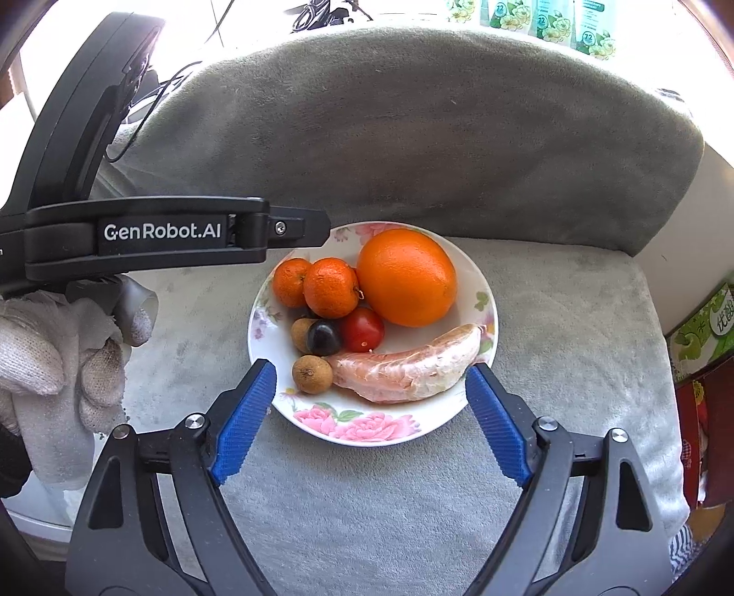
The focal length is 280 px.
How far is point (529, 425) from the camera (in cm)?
7.0
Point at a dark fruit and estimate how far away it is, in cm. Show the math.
Location: (322, 338)
Edge pixels: (306, 338), (341, 338)
Size in the image = 341 − 306 = 35 px
Actual size ≈ 2.4 cm
Distance = focal length × actual size ÷ size in the image = 280 × 2.4 ÷ 35 = 19.2 cm
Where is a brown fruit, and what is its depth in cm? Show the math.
Location: (312, 373)
Edge pixels: (312, 355), (312, 394)
Size in the image = 394 − 355 = 39 px
Actual size ≈ 2.5 cm
Distance = focal length × actual size ÷ size in the image = 280 × 2.5 ÷ 39 = 17.9 cm
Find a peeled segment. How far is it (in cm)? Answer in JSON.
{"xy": [411, 375], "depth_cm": 15.9}
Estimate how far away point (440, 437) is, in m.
0.17
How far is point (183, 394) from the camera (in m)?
0.20
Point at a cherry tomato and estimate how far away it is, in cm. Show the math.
Location: (363, 328)
Edge pixels: (341, 333), (383, 325)
Size in the image = √((383 − 341)² + (333 − 325)²) = 43 px
Actual size ≈ 3.0 cm
Distance = focal length × actual size ÷ size in the image = 280 × 3.0 ÷ 43 = 19.5 cm
